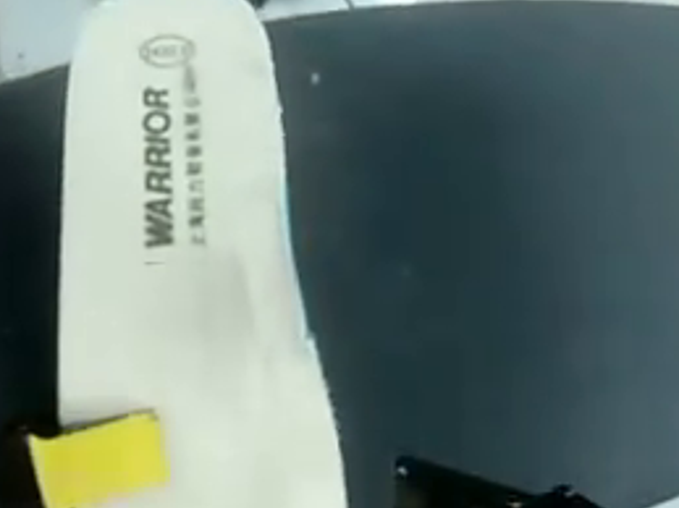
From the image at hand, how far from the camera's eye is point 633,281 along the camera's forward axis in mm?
336

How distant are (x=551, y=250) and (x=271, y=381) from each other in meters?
0.229

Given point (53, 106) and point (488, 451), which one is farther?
point (488, 451)

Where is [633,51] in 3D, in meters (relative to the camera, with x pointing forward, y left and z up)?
(0.325, -0.210, 0.135)

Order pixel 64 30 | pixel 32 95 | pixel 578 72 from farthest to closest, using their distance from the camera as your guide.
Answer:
pixel 64 30 → pixel 578 72 → pixel 32 95

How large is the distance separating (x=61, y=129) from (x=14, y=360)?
0.144m

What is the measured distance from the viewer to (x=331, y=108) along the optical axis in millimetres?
302

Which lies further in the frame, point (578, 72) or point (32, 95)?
point (578, 72)

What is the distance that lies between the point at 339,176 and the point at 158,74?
0.155 m

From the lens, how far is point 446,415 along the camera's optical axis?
1.073 ft

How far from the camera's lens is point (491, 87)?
313 mm

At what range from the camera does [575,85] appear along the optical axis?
12.62 inches

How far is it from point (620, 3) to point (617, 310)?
202 millimetres

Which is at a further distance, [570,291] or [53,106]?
[570,291]

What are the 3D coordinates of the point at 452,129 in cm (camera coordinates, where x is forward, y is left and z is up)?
(31.2, -6.7, 7.0)

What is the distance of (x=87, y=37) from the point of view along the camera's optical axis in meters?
0.158

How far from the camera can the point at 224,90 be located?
0.543 feet

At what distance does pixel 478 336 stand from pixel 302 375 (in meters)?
0.189

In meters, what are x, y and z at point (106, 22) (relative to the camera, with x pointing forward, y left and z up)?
(0.160, 0.072, 0.078)

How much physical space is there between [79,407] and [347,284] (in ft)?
0.609

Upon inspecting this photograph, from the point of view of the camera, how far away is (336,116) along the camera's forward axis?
0.993ft

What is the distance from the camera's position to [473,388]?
327mm

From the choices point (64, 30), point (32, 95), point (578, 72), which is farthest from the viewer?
point (64, 30)
